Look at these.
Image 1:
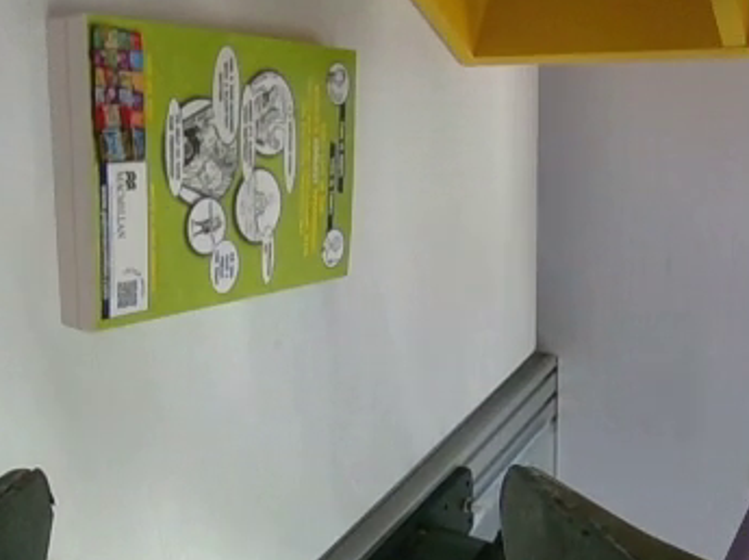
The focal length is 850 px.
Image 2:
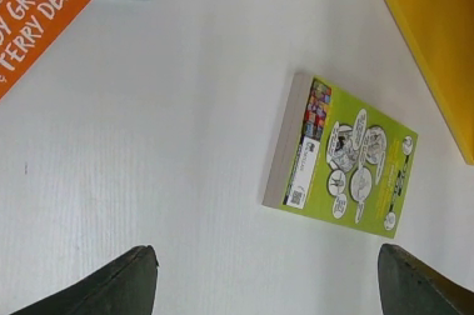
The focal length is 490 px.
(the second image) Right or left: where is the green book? right
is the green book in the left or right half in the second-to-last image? left
